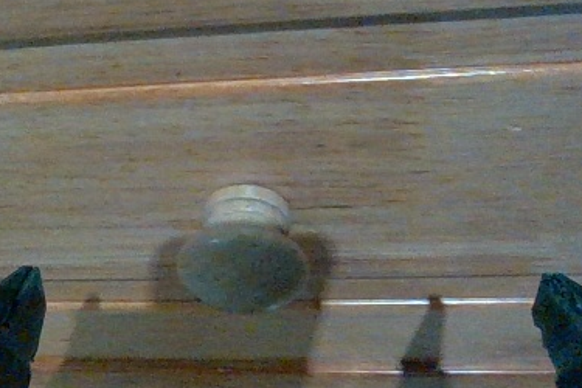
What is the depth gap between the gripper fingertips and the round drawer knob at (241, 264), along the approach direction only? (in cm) 1.1 cm
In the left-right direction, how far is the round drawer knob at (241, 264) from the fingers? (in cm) Left: 0.7 cm
